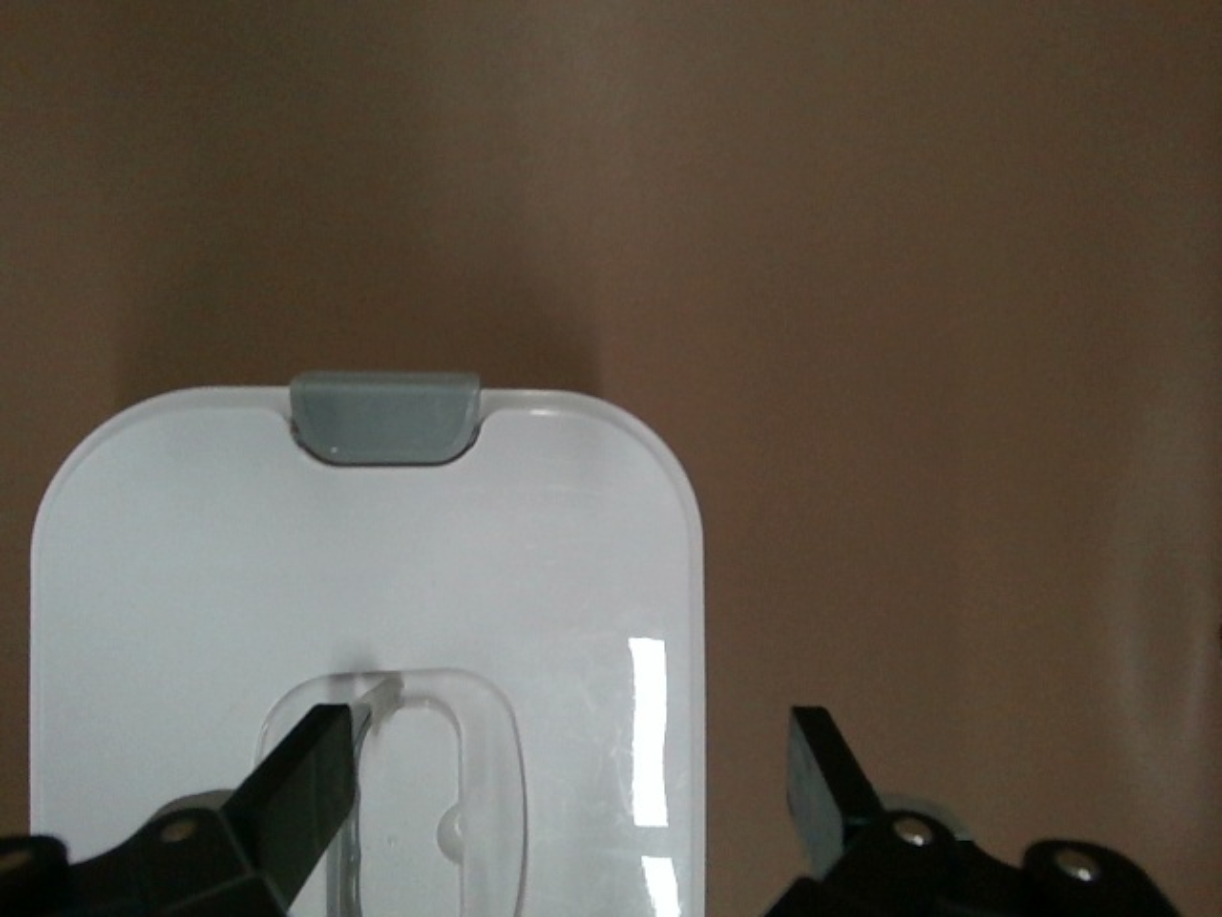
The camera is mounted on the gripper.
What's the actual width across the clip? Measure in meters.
Around 0.032 meters across.

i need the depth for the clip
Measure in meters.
Estimated at 0.258 meters.

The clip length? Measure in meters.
It measures roughly 0.064 meters.

